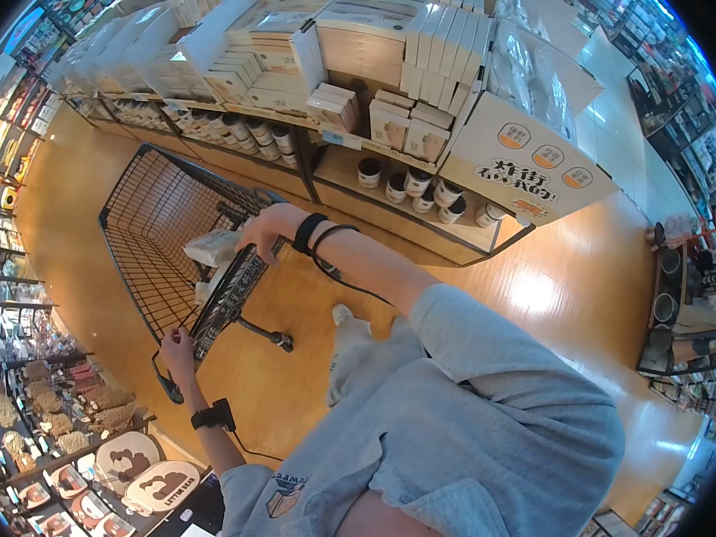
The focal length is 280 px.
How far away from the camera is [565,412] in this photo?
0.14 m

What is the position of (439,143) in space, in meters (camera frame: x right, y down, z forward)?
(0.214, -0.324, 0.644)

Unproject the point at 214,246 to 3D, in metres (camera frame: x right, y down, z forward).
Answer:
(-0.530, -0.082, 0.924)

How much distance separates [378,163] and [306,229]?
75.0cm

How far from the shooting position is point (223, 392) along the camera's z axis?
5.211 feet

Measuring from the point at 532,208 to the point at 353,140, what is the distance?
604mm

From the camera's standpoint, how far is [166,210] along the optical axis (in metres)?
1.13

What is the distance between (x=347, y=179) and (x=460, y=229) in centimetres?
54.5

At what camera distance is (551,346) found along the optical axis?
4.788ft

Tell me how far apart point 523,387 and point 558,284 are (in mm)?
1782

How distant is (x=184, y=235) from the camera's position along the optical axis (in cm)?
115.0

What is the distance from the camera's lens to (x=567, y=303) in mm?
1492

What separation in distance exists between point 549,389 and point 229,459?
518 millimetres

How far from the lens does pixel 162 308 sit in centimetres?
73.3

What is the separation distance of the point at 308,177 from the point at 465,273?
39.80 inches

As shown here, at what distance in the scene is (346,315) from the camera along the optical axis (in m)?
1.43

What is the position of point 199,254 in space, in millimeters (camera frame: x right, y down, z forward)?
(-593, -55, 915)

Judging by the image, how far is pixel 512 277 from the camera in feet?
4.98
